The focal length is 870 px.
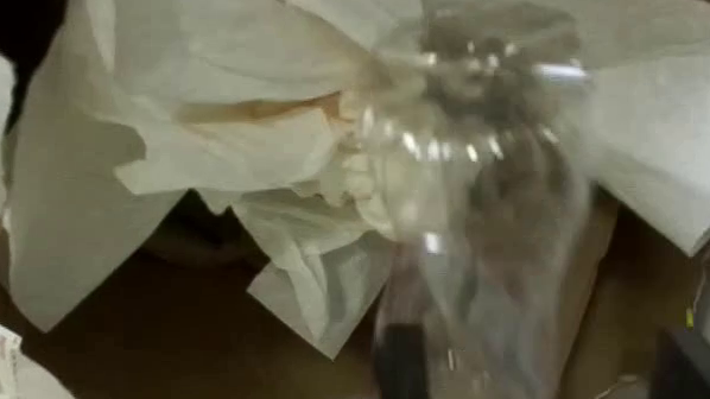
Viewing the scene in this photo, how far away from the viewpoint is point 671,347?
0.155 meters

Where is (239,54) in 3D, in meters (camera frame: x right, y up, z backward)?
(-0.028, 0.035, -0.216)

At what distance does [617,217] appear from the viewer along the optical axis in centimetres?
30.8

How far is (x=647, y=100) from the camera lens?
233 millimetres

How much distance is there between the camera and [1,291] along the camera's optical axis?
8.92 inches

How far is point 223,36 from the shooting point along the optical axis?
211 mm

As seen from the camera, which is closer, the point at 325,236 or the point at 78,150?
the point at 78,150

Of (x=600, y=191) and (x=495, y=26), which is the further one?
(x=600, y=191)

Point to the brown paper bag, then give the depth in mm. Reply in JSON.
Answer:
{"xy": [181, 356], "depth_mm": 364}

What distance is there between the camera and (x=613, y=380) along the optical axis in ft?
1.102

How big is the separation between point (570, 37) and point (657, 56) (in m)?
0.023

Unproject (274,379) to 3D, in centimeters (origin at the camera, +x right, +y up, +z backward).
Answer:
(-3.5, -7.9, -37.8)

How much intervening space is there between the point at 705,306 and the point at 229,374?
0.194m

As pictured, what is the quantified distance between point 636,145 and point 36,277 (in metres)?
0.165

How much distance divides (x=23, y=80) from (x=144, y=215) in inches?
2.32

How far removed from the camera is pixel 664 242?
0.299 m

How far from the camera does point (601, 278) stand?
328mm

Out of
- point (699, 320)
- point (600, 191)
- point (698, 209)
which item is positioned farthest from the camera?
point (699, 320)
